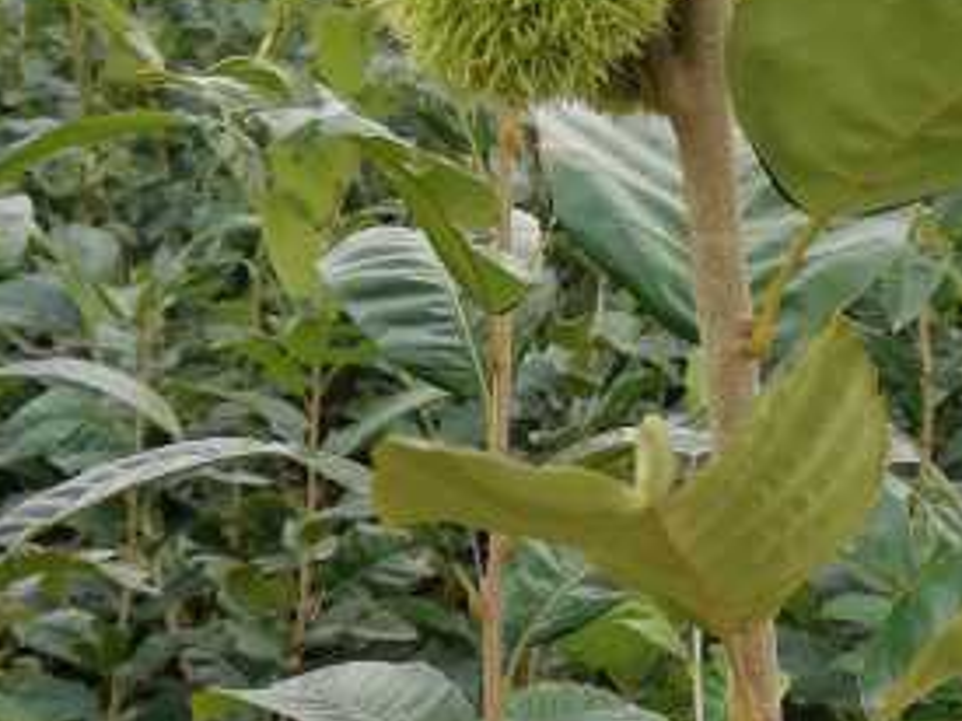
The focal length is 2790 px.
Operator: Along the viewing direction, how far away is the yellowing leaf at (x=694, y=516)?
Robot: ~50.8 centimetres
